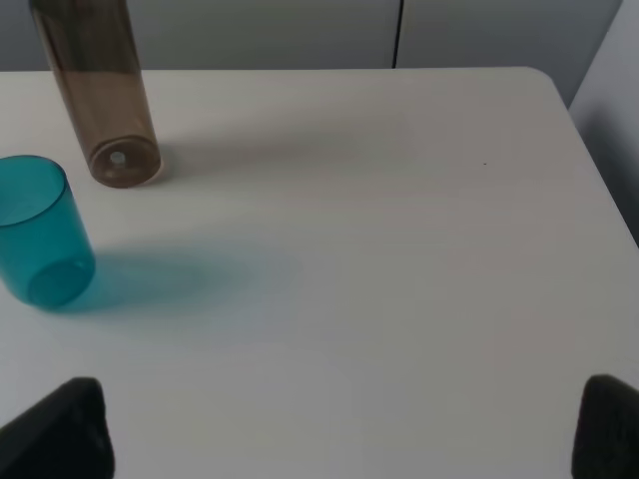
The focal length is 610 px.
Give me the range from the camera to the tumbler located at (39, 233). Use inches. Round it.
15
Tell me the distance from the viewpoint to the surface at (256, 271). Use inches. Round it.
18
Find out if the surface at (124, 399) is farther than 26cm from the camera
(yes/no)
Yes
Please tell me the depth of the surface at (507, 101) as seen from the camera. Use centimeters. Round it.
62
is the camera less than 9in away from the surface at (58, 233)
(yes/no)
No
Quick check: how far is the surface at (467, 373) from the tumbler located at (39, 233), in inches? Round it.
12
